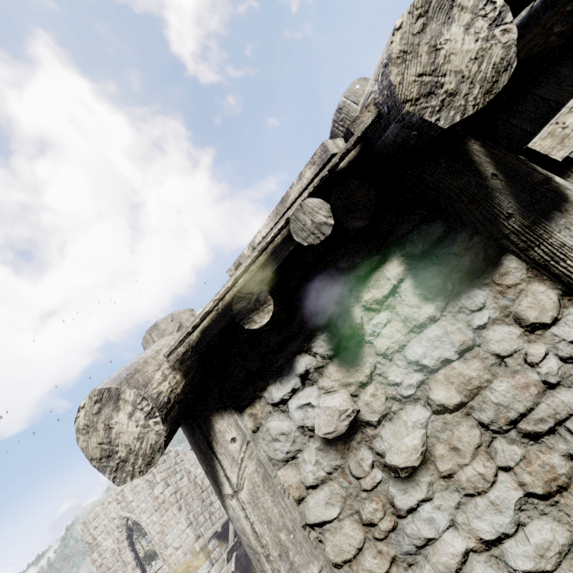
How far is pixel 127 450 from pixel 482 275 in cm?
233

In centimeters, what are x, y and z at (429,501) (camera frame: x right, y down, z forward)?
(82, 124, 165)

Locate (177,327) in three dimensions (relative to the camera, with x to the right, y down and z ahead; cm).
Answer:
(-95, 36, 251)

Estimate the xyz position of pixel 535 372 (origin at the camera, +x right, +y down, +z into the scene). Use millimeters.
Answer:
(1376, 472, 1581)

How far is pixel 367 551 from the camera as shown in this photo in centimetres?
171

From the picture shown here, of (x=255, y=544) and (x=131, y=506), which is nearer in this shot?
(x=255, y=544)

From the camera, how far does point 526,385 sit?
5.20ft

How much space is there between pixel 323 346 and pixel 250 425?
0.82 metres

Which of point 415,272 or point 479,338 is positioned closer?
point 479,338

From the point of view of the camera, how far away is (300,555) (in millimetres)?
1746

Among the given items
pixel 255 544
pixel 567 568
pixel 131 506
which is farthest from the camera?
pixel 131 506

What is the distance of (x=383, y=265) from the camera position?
2.00 meters

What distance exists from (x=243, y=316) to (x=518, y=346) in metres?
1.65

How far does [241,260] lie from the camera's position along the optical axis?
3529 mm

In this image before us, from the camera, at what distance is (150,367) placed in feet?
6.04

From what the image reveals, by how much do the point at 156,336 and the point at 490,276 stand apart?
2525 mm

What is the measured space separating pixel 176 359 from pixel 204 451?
2.31 feet

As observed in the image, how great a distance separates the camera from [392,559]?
165 cm

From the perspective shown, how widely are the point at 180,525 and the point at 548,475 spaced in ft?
59.9

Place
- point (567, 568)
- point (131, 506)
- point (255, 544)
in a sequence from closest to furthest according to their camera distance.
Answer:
point (567, 568) < point (255, 544) < point (131, 506)

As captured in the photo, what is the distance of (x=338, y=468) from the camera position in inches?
73.6

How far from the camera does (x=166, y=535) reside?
14.5 m
